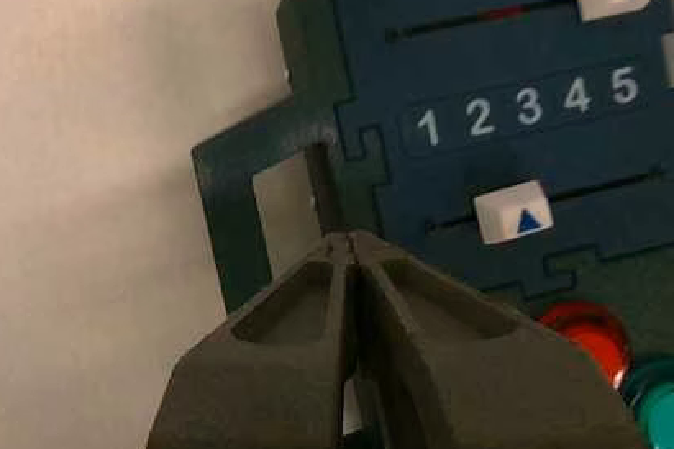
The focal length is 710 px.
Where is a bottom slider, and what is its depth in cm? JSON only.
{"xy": [512, 212], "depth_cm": 19.5}
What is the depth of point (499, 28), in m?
0.203
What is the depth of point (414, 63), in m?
0.200
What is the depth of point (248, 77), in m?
0.282
